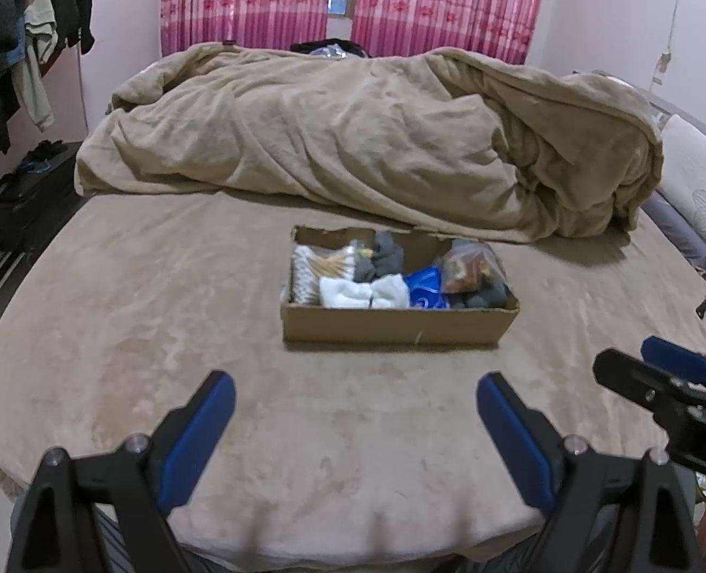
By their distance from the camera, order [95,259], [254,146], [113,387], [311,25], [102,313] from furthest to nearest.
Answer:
[311,25], [254,146], [95,259], [102,313], [113,387]

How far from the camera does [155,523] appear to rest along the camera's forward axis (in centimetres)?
4.8

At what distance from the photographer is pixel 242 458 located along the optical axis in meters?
0.254

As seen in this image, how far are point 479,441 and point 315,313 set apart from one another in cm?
20.9

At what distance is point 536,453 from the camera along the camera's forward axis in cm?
7.0

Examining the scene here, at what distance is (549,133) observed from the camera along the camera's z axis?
0.438 m

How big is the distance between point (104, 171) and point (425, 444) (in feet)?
2.318

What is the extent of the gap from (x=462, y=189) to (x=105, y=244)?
57.4 centimetres

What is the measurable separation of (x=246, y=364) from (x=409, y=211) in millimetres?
345

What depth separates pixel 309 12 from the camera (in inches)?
73.47

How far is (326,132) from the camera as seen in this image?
0.480 meters

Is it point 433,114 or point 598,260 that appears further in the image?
point 598,260

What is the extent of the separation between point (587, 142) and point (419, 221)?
324mm

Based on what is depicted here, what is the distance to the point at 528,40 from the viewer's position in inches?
77.99

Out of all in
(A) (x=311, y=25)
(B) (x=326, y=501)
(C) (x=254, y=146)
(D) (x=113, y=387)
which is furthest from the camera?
(A) (x=311, y=25)

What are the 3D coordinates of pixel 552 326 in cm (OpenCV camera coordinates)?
(28.8, 5.7, 41.4)

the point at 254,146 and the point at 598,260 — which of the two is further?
the point at 598,260

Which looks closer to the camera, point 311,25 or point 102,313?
point 102,313

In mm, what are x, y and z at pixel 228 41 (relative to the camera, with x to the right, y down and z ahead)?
(-305, -603, 607)

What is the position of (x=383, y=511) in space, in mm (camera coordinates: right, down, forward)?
(26, 198, 241)

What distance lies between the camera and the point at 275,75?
1.811 ft

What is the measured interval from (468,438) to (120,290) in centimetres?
44.7

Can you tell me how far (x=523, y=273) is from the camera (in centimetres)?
49.7
